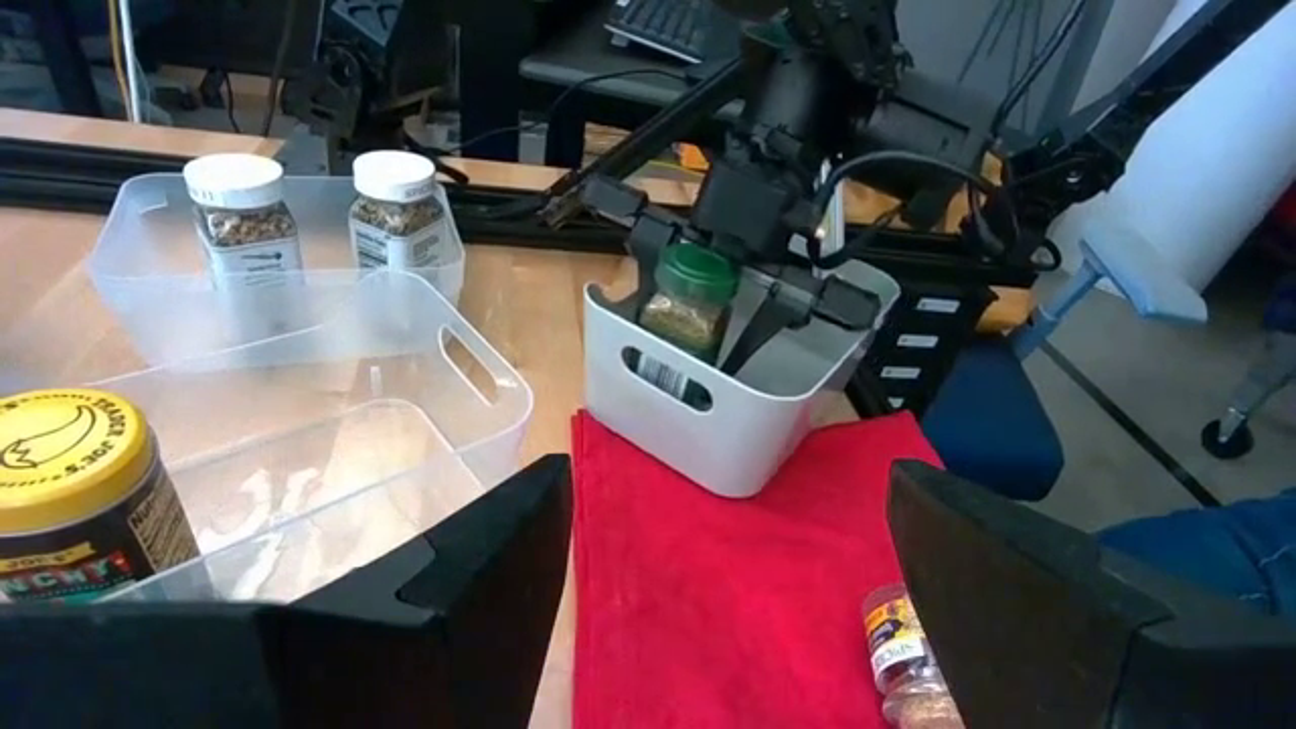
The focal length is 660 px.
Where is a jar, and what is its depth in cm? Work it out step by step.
Position in the image: (397, 213)
Edges: (351, 209), (442, 209)
Apparent span = 442 - 351 = 91 px
Physical span: about 5.1 cm
Depth = focal length * physical span / apparent span = 660 * 5.1 / 91 = 37.0 cm
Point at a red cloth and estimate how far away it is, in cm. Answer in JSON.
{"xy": [725, 584], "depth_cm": 31.6}
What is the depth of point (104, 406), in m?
0.197
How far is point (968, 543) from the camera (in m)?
0.081
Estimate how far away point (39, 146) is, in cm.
50.7
